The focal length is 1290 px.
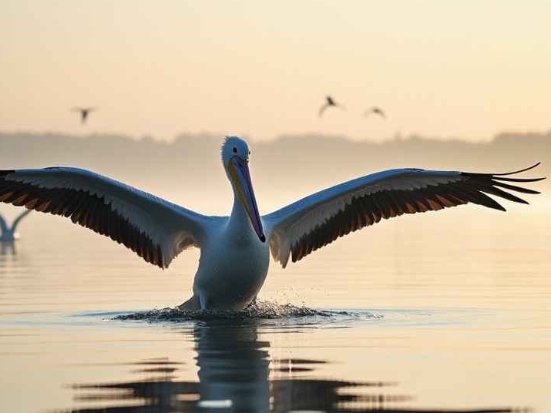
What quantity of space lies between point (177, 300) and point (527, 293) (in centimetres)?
500

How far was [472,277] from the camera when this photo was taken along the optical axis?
22582 mm

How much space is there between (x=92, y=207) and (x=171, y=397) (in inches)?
287

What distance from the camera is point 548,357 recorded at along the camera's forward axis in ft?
35.7

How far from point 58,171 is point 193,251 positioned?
26.9 metres

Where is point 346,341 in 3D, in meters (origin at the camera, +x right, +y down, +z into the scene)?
(0.66, 1.26, 12.10)

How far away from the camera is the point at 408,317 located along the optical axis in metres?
14.6

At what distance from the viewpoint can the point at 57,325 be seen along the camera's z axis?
13776 millimetres

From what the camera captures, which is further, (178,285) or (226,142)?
(178,285)

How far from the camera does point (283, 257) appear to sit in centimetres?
1675

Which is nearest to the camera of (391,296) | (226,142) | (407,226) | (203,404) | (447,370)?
(203,404)

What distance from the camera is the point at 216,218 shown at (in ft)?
50.1

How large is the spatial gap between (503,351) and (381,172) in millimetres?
4388

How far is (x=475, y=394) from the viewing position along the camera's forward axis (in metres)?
8.85

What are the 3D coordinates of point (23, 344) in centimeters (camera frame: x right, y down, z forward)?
(-232, 127, 1184)

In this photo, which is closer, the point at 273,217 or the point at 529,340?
the point at 529,340

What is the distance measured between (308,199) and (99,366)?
18.6 ft

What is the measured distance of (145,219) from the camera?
15.7 metres

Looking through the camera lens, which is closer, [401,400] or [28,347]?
[401,400]

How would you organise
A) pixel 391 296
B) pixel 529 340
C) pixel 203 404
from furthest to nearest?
pixel 391 296 → pixel 529 340 → pixel 203 404

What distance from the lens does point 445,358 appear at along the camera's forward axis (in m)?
10.7

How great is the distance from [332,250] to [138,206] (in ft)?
71.8

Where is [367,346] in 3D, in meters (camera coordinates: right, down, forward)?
(0.83, 1.26, 11.69)
